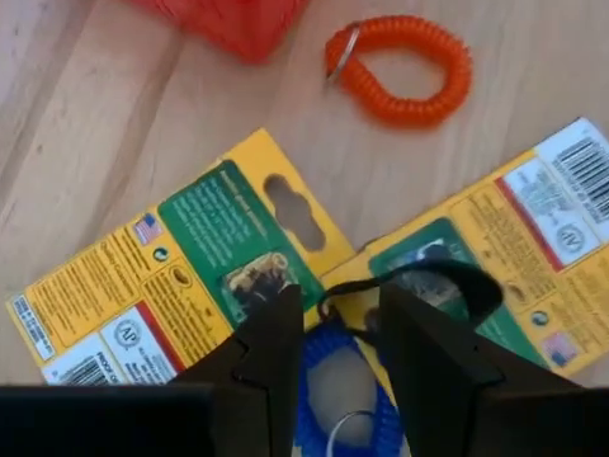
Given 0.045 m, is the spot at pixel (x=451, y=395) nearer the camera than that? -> No.
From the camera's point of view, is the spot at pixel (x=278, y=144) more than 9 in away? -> No.
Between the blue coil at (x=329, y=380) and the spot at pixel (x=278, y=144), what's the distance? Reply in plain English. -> The segment joining the blue coil at (x=329, y=380) and the spot at pixel (x=278, y=144) has a length of 92 mm.
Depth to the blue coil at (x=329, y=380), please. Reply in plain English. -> The distance between the lens and the blue coil at (x=329, y=380) is 145 mm.
